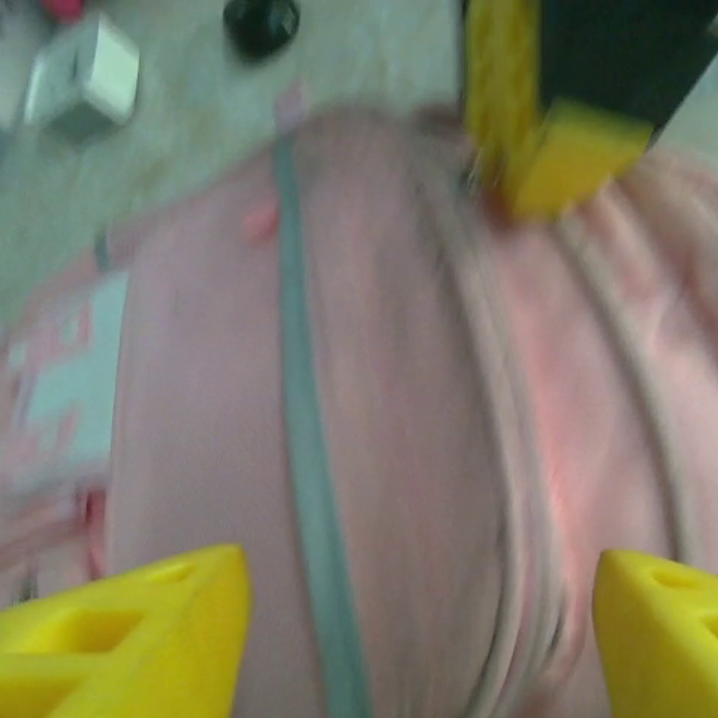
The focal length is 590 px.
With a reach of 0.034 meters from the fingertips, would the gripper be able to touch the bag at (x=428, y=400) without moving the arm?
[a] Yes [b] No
b
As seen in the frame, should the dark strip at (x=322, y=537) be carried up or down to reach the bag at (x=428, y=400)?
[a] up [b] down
a
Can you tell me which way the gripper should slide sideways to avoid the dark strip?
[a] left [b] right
b
